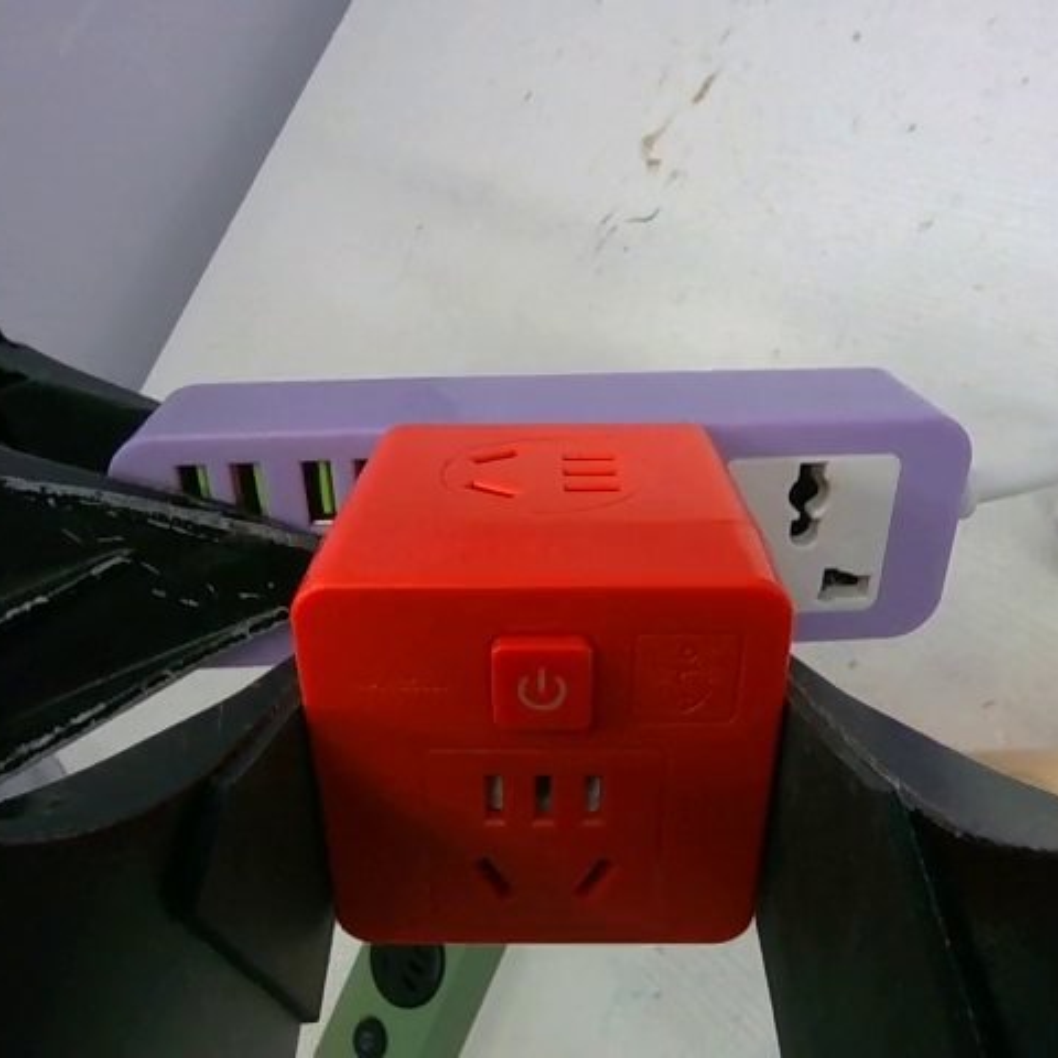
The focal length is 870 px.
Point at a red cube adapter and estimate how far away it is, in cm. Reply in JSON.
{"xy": [547, 684], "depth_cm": 9.8}
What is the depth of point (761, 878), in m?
0.120
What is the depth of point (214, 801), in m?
0.080
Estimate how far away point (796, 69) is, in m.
0.378
